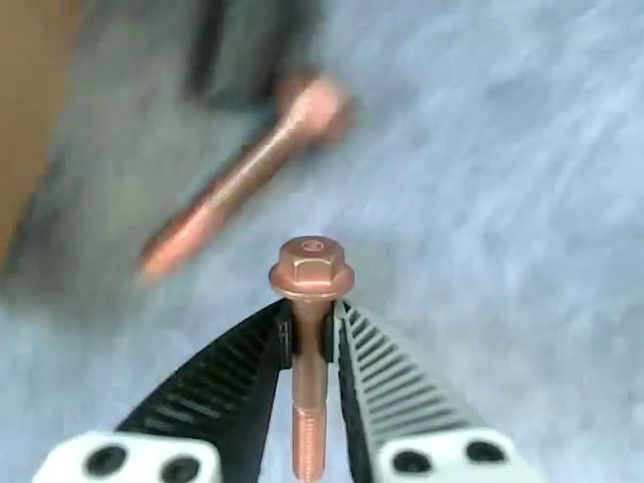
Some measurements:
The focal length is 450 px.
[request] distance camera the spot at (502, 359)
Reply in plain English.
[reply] The distance from the camera to the spot at (502, 359) is 13.3 cm.
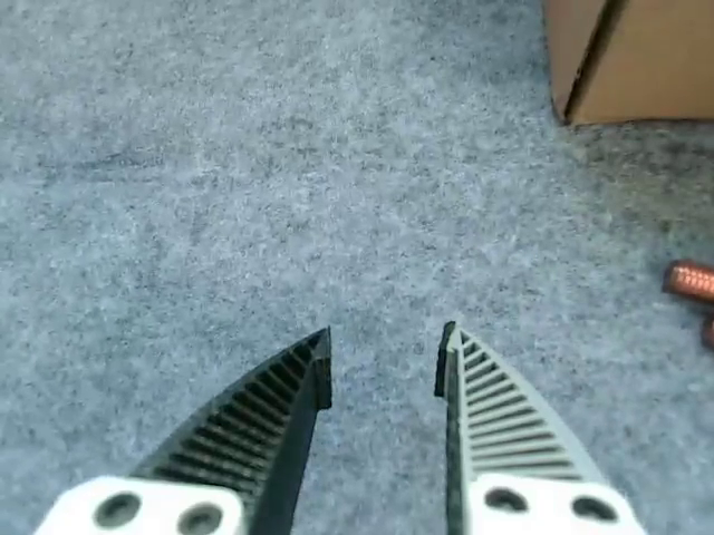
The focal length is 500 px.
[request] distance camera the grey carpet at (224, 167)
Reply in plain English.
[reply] The distance from the camera to the grey carpet at (224, 167) is 16.9 cm.
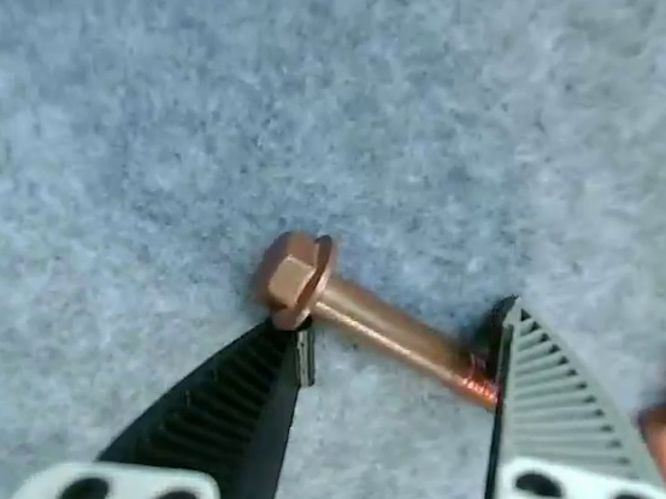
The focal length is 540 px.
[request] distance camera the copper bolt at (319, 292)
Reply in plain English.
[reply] The distance from the camera to the copper bolt at (319, 292) is 10.4 cm.
